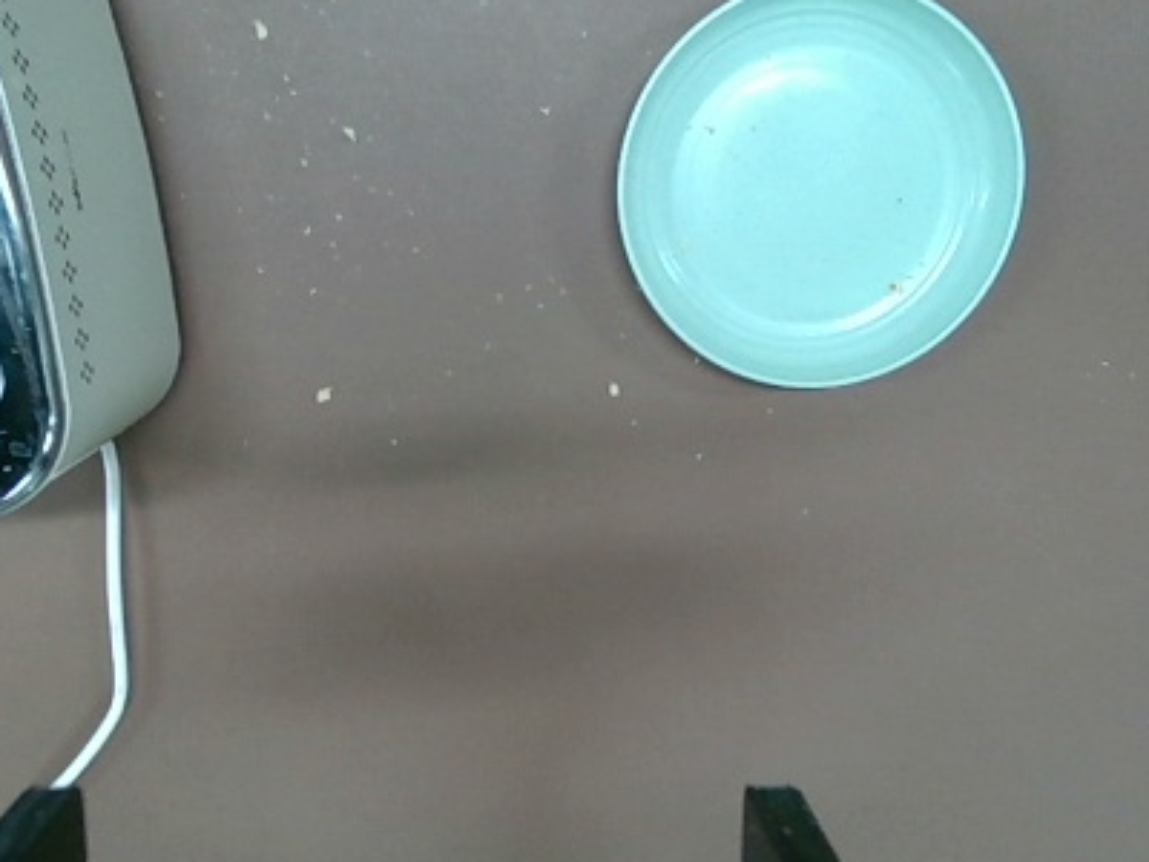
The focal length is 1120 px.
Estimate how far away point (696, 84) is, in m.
0.54
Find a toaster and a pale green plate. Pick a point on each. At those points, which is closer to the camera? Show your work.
Toaster: pixel (78, 150), depth ≈ 44.9 cm
Pale green plate: pixel (820, 173), depth ≈ 55.5 cm
Comparison: 44.9 < 55.5
Closer to the camera: toaster
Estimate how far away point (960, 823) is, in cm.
63.4
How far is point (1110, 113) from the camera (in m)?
0.55
